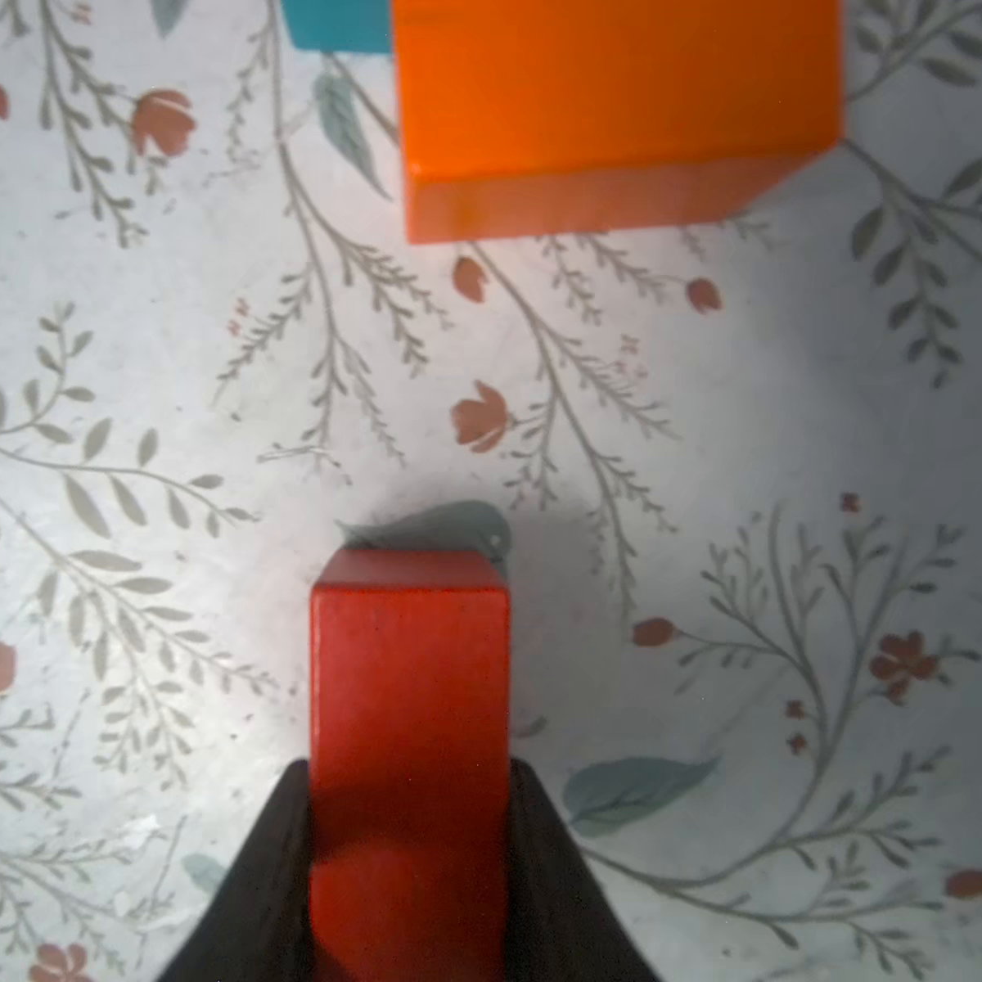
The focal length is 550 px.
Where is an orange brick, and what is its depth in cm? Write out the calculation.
Pixel: (612, 111)
Edges: (401, 122), (842, 117)
Size in pixels = sqrt((842 - 401)**2 + (122 - 117)**2) = 441 px
Actual size ~ 6.0 cm
Depth = focal length * actual size / size in pixels = 550 * 6.0 / 441 = 7.5 cm
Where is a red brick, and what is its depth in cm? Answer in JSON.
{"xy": [410, 647], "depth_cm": 7.8}
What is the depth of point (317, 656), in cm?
7.8
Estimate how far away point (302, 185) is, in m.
0.102
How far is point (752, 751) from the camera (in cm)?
11.2
